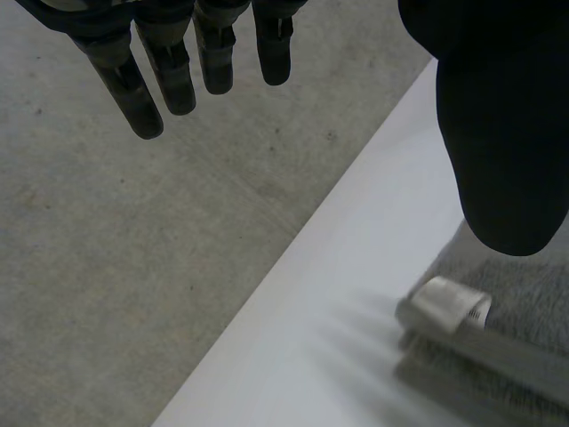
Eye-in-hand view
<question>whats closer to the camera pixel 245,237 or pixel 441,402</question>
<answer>pixel 441,402</answer>
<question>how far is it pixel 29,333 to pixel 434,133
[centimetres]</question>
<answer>71.0 cm</answer>
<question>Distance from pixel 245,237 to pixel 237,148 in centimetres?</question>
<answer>17.7 cm</answer>
